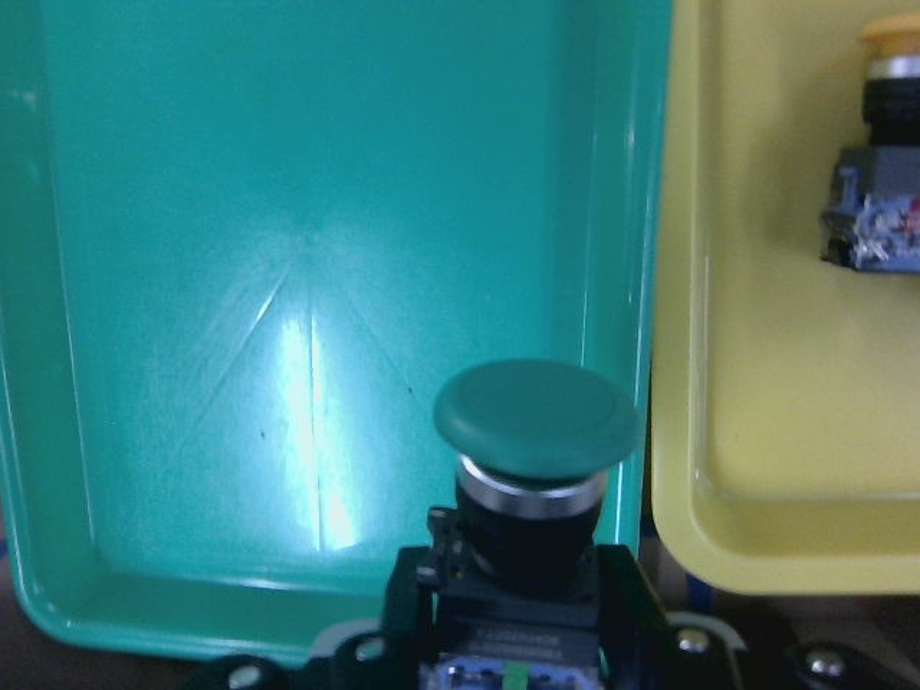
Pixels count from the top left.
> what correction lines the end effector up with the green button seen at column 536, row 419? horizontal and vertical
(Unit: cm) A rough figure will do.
right: 0 cm and up: 5 cm
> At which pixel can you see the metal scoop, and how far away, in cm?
I can't see the metal scoop here.
